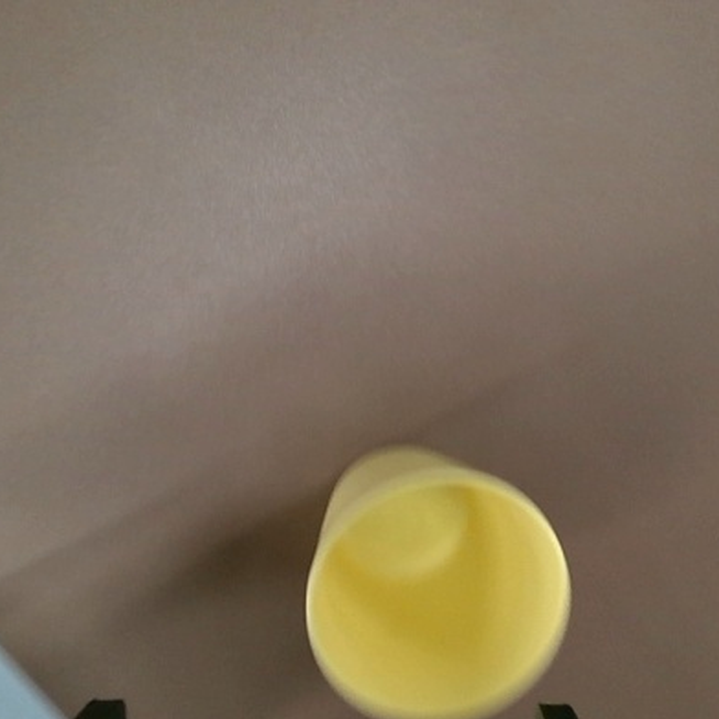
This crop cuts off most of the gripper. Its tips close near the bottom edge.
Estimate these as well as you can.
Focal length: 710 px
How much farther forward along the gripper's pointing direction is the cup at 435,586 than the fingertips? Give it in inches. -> 4.3 in along the approach axis.
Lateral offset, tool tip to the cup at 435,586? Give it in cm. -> About 3.2 cm to the right, I think.
